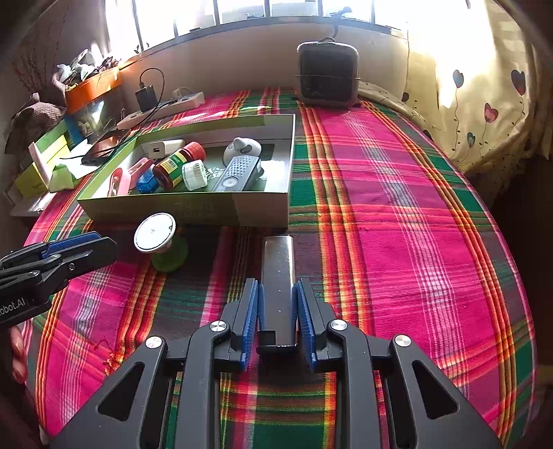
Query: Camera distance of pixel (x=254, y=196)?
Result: 13.9 cm
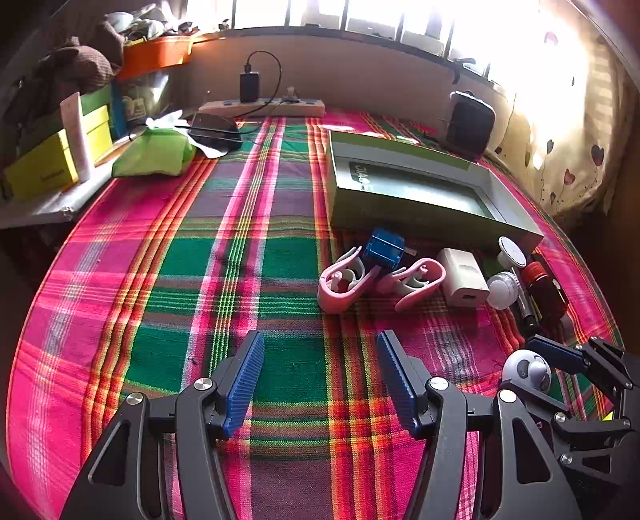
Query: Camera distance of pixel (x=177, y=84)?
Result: 40.2 cm
